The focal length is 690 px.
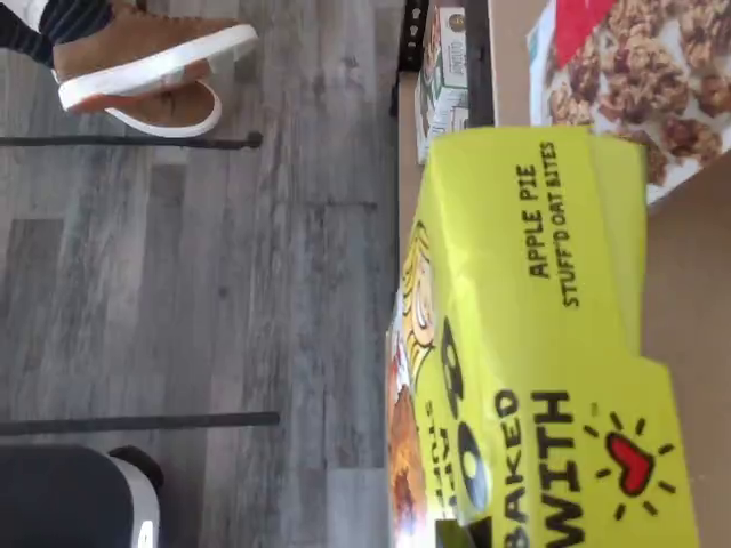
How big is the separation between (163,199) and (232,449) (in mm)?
425

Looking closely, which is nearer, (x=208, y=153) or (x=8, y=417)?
(x=8, y=417)

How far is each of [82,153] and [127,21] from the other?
0.25m

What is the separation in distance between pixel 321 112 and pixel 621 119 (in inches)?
38.68

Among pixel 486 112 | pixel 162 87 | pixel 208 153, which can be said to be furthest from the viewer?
pixel 208 153

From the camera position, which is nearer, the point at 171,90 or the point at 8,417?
the point at 8,417

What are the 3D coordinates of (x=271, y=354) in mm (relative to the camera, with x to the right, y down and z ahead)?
(-158, 103, 1041)

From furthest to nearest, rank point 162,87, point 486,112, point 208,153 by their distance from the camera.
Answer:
point 208,153 > point 162,87 > point 486,112

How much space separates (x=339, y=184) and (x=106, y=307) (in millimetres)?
416

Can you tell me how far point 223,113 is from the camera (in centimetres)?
119.1

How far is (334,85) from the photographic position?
1222 millimetres

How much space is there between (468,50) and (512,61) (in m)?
0.07

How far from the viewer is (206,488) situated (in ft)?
3.18

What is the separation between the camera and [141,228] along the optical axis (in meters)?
1.11

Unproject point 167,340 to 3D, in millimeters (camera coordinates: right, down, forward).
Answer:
(-314, 82, 1044)

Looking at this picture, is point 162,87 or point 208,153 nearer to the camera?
point 162,87

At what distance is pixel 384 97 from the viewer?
1216 mm

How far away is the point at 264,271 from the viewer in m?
1.09

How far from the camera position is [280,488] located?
972mm

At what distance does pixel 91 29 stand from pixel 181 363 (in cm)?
50.5

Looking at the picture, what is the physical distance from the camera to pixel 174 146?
1164mm

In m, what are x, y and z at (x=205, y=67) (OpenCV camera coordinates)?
(-0.260, -0.334, 1.058)

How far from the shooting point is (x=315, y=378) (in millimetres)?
1031
